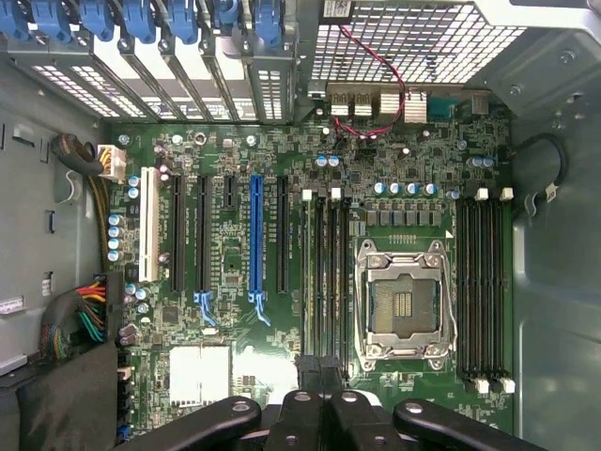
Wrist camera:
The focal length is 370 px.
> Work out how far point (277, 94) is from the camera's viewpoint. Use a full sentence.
The estimated depth of point (277, 94) from the camera is 0.235 m.
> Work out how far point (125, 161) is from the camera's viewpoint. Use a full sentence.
The estimated depth of point (125, 161) from the camera is 0.289 m.
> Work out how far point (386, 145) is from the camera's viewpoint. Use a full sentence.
The estimated depth of point (386, 145) from the camera is 0.299 m.
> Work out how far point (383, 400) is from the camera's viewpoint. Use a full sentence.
The estimated depth of point (383, 400) from the camera is 0.291 m.
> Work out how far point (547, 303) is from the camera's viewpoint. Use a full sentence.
The estimated depth of point (547, 303) from the camera is 0.264 m.
